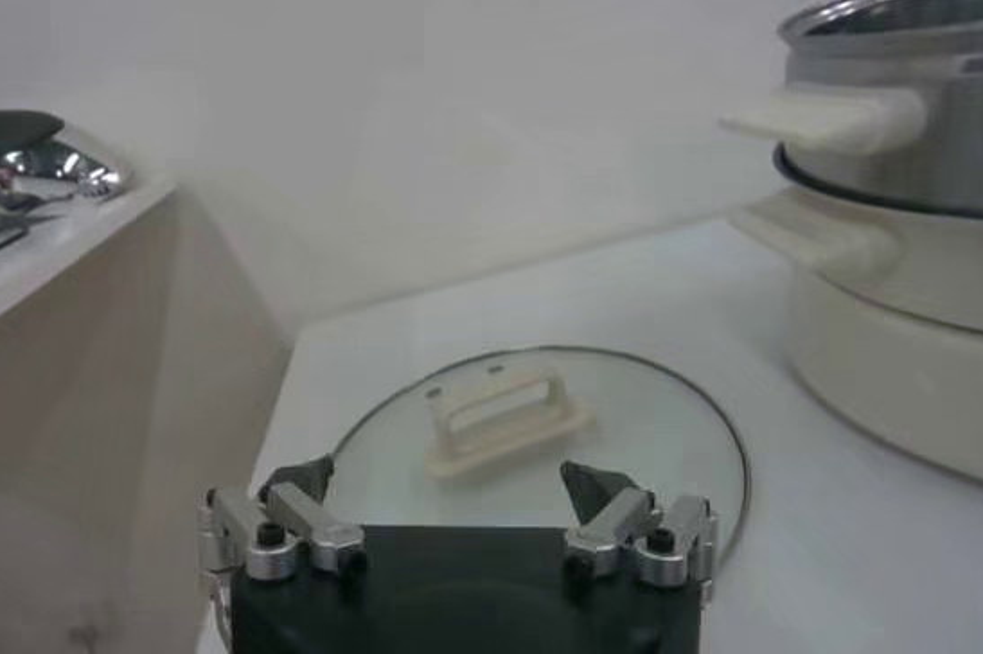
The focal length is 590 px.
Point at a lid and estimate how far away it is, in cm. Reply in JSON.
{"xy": [450, 460], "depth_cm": 37.7}
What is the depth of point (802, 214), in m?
0.315
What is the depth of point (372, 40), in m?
0.565
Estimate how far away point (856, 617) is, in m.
0.263
